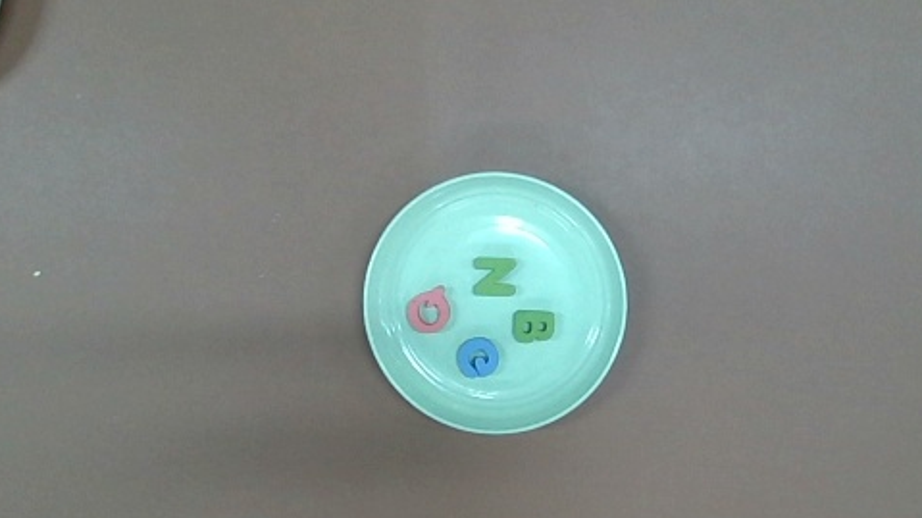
* **true width of the mint green plate:** 19.7 cm
